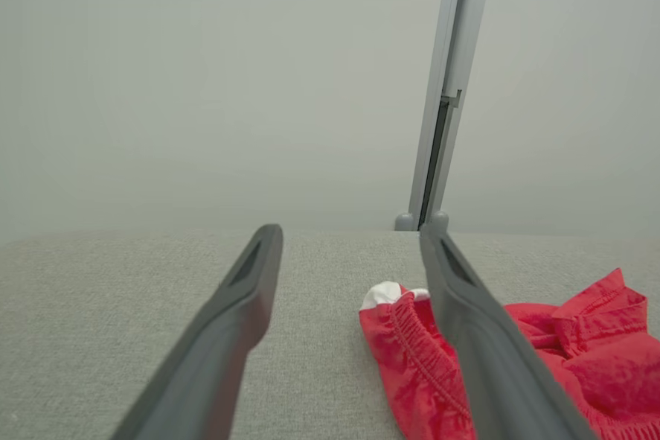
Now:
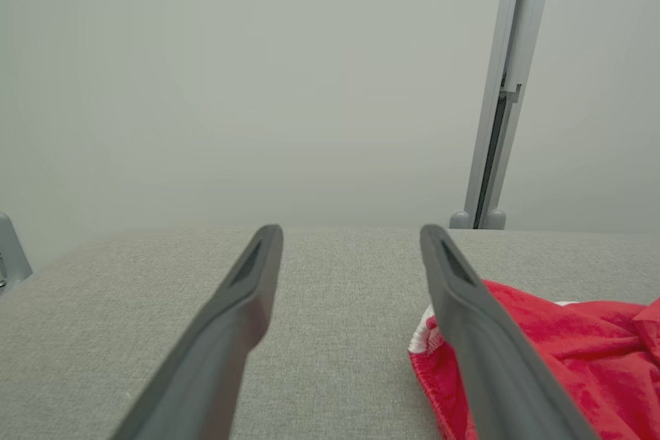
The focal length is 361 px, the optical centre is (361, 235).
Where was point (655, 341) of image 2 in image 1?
[569, 339]
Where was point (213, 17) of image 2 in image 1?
[144, 8]
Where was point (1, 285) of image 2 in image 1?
out of view
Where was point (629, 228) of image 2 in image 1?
[563, 229]
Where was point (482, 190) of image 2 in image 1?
[427, 192]
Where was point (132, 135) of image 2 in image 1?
[55, 131]
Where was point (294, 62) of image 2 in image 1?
[233, 59]
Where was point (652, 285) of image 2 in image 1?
[572, 285]
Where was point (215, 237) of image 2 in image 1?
[137, 242]
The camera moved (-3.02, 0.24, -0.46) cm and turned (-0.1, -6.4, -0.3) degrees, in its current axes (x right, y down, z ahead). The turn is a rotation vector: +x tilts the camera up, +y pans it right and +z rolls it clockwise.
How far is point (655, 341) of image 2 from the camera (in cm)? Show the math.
Match in image 1: (569, 339)
Lens distortion: too large to triangulate
Estimated depth ~ 24.2 cm
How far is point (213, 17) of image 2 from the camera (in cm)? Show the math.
Match in image 1: (144, 8)
Lens distortion: too large to triangulate
Estimated depth ~ 63.6 cm
